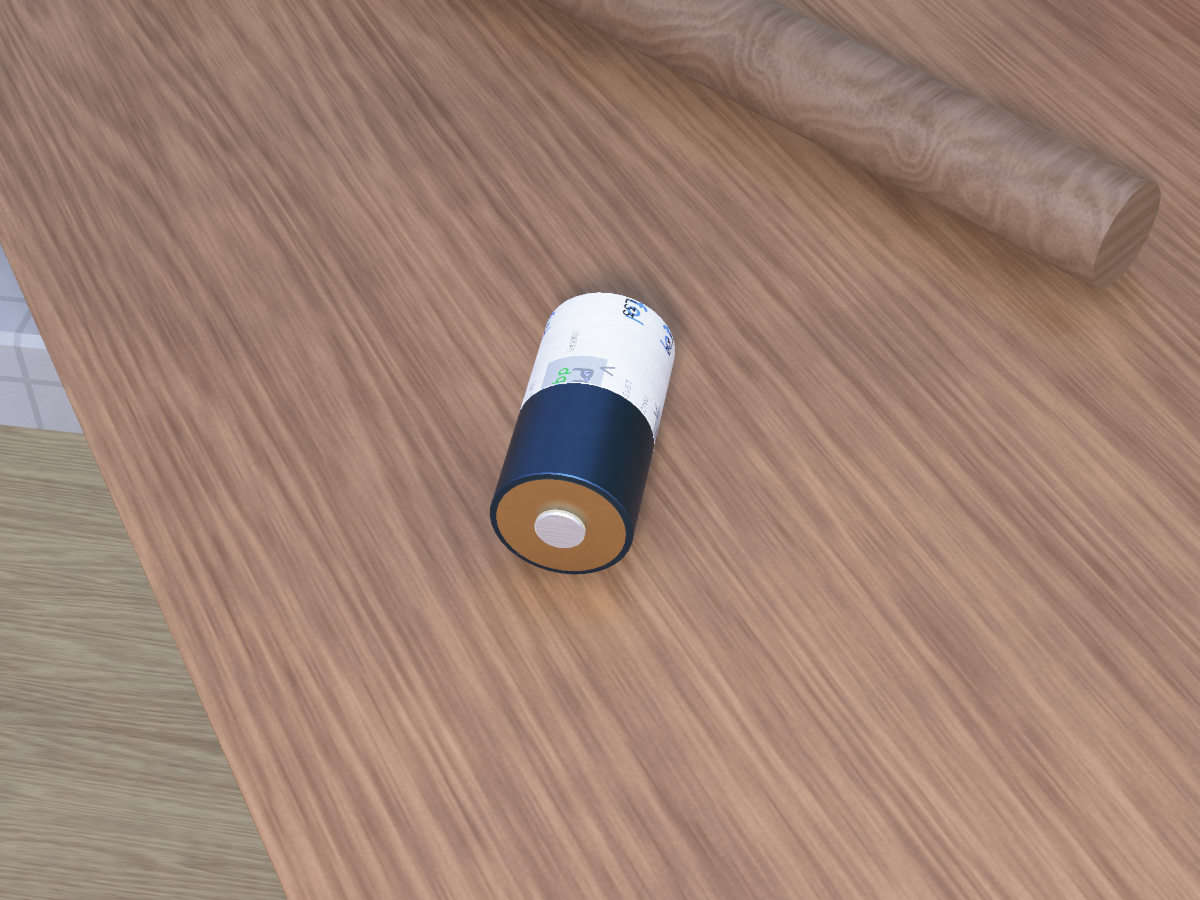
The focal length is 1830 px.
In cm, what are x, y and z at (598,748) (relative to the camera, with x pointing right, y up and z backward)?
(0.0, -5.0, -30.7)

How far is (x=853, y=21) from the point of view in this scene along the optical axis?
469mm

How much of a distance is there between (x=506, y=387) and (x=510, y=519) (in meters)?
0.051

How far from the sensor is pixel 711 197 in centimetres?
41.6

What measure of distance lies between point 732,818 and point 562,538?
5.9 centimetres

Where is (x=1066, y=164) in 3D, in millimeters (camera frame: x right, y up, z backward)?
(97, 59, -382)

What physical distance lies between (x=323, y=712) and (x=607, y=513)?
0.195ft

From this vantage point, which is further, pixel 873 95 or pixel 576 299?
pixel 873 95

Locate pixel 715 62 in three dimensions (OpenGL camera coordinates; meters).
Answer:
(0.027, 0.090, -0.428)

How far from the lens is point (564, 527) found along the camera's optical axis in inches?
12.73

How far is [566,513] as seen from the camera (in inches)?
12.66

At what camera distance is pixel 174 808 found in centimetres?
116.6

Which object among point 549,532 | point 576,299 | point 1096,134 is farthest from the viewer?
point 1096,134

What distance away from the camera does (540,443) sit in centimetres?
32.3

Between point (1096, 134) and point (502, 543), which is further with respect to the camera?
point (1096, 134)

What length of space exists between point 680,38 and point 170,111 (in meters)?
0.123

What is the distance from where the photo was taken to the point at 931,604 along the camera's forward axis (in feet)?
1.082

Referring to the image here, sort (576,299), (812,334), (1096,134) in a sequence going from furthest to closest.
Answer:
(1096,134)
(812,334)
(576,299)

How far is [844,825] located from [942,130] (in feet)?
0.545

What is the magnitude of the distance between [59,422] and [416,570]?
10.9 cm

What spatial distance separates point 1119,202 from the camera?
375 millimetres

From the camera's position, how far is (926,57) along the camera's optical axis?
17.99 inches

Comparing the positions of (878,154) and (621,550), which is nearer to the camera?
(621,550)
